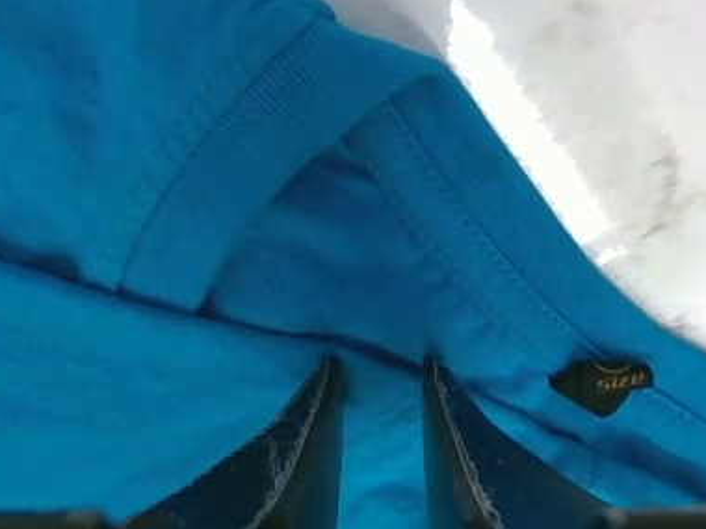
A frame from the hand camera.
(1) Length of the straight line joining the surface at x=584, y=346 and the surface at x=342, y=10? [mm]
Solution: 80 millimetres
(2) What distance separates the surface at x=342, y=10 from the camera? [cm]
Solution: The depth is 11.8 centimetres.
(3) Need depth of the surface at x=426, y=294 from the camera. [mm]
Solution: Approximately 139 millimetres.
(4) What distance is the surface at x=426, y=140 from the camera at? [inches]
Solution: Roughly 4.9 inches.
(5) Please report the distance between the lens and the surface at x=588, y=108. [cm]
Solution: Somewhere near 12.6 centimetres.
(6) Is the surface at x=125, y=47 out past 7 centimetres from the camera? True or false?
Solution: true
